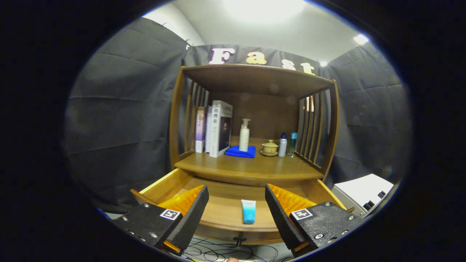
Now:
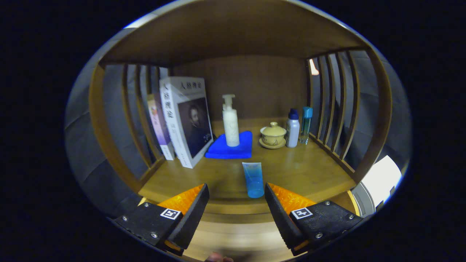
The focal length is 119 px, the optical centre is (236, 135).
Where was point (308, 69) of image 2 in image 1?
[298, 107]
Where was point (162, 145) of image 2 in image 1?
[197, 141]
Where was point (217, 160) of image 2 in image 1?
[232, 157]
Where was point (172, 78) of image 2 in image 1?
[221, 102]
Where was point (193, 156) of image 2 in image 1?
[219, 150]
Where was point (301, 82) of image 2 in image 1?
[293, 117]
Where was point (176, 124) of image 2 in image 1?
[217, 127]
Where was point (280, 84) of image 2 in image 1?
[278, 117]
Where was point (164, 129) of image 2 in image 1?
[203, 130]
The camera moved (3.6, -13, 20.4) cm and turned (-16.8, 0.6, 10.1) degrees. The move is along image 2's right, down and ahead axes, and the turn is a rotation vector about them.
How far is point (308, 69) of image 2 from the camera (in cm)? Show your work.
In image 1: (298, 107)
Lens distortion: too large to triangulate
Depth ≈ 31.8 cm
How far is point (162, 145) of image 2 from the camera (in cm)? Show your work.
In image 1: (197, 141)
Lens distortion: too large to triangulate
Depth ≈ 31.5 cm
